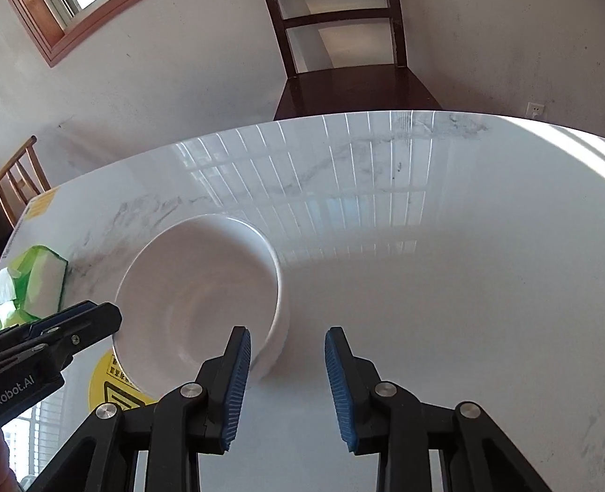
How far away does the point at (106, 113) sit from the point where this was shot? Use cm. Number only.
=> 84.5
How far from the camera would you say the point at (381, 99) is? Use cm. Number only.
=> 58.5
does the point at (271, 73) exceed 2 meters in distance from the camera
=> no
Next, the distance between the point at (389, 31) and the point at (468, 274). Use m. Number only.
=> 0.776
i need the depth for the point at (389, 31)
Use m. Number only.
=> 0.622
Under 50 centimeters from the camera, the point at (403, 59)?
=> no
